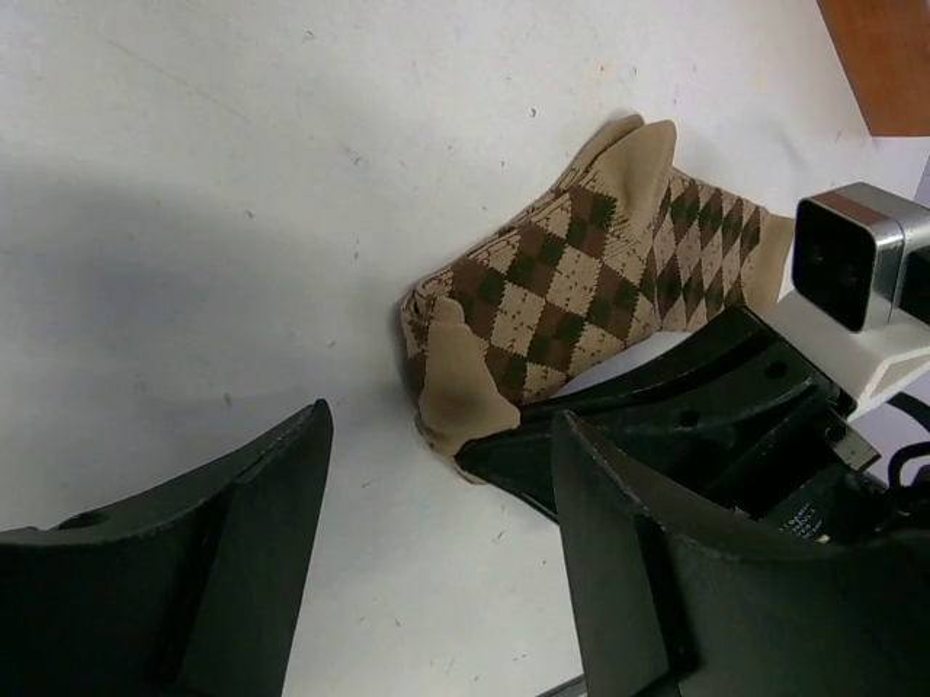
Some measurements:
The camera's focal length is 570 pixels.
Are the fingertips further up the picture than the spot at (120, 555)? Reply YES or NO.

YES.

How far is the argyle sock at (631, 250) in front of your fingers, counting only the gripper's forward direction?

Around 4.3 in forward.

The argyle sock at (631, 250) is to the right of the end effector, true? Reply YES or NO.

YES

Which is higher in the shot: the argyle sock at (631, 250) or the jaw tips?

The argyle sock at (631, 250) is higher in the shot.

